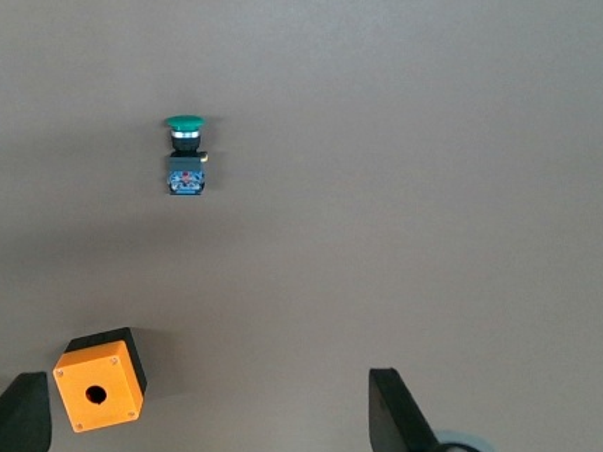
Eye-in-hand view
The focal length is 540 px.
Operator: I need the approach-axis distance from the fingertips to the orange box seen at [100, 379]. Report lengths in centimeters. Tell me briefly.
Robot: Estimated 38.2 centimeters.
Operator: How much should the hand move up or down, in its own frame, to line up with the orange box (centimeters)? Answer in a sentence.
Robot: You need 19.2 centimeters down.
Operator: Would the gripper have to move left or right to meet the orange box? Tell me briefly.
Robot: Left, judging by the image.
